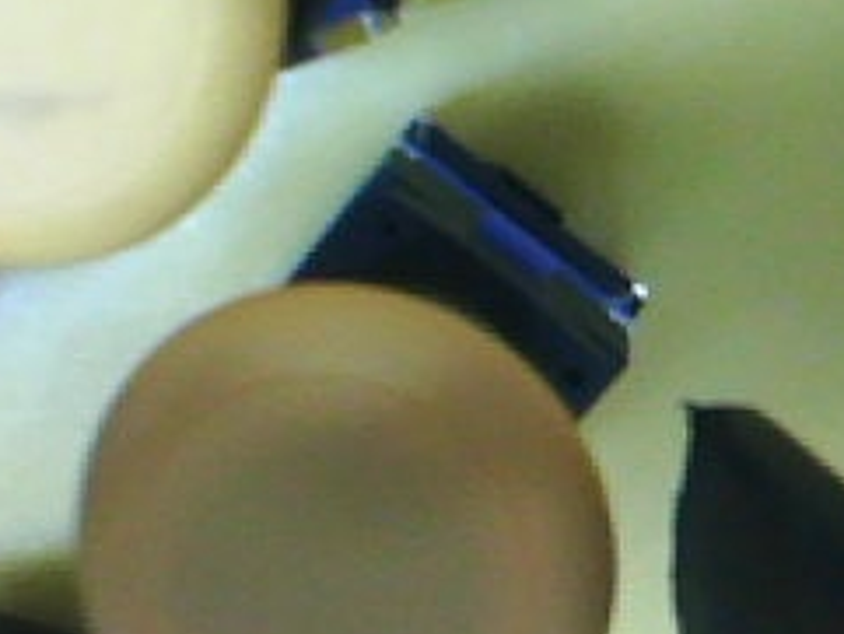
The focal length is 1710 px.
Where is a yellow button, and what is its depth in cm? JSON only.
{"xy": [344, 506], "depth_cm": 12.3}
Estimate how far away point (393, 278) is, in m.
0.163
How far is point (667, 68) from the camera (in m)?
0.188
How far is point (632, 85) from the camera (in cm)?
18.9
